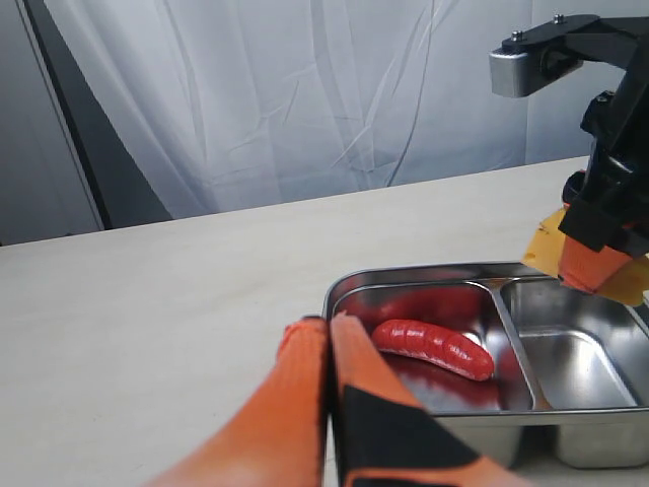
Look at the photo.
Prompt: Give me the fingertip distance to the sausage @ (413, 339). Roughly is fine.
Response: I estimate 29 centimetres.

